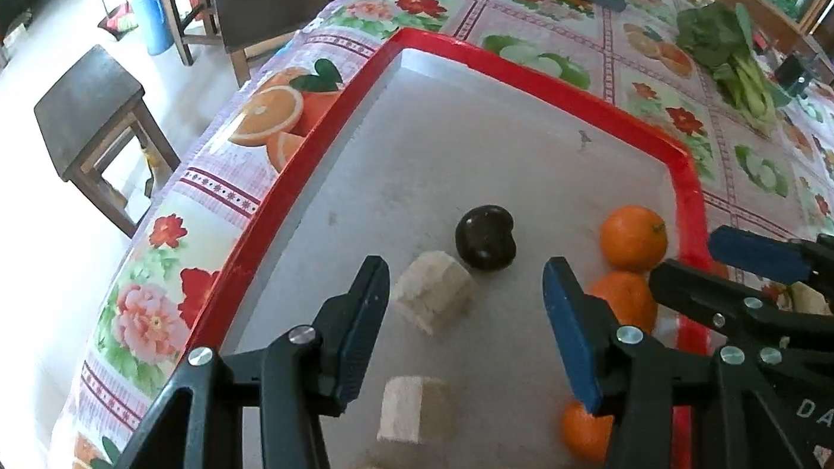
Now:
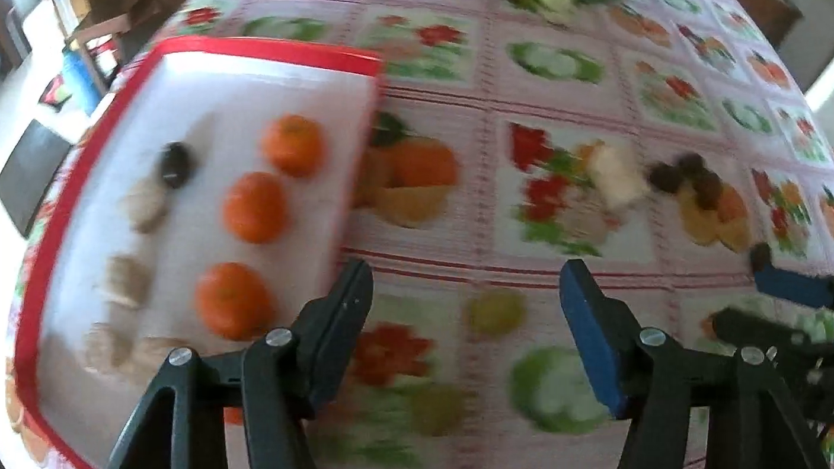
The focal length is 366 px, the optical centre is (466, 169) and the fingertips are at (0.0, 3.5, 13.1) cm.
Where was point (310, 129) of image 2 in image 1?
[663, 231]
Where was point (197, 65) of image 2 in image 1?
[445, 75]
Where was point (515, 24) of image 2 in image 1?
[731, 122]
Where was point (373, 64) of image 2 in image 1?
[683, 157]
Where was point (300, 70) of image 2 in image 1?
[600, 135]
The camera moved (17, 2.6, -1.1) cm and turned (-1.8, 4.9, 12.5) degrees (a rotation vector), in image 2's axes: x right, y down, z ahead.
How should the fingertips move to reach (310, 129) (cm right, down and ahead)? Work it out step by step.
In image 1: (663, 231)
Lens distortion: too large to triangulate
Estimated depth ≈ 18.1 cm
Right of the camera ≈ -8.3 cm
Down from the camera ≈ -2.1 cm
From the fingertips = (right, down, depth) - fingertips = (-8.3, -2.1, 18.1) - (0.0, 3.5, 13.1) = (-8.3, -5.6, 5.0) cm
Between the fingers? no
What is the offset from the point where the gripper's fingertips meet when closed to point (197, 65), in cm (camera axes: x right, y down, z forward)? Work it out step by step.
In image 1: (445, 75)
Lens distortion: too large to triangulate
Estimated depth ≈ 21.9 cm
Right of the camera ≈ -20.9 cm
Down from the camera ≈ -8.1 cm
From the fingertips = (right, down, depth) - fingertips = (-20.9, -8.1, 21.9) - (0.0, 3.5, 13.1) = (-20.9, -11.6, 8.8) cm
Between the fingers? no
